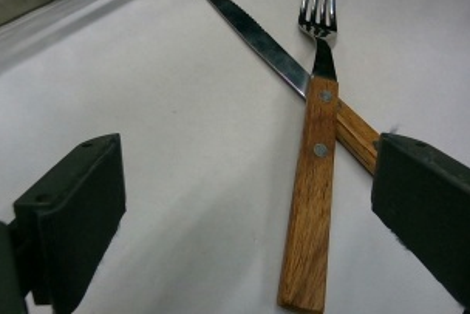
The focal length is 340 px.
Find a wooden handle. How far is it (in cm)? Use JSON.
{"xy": [357, 136], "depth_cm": 15.2}
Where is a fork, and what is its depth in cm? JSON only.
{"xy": [300, 294], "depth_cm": 11.6}
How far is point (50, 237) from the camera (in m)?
0.061
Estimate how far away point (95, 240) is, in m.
0.077
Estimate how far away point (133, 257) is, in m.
0.123
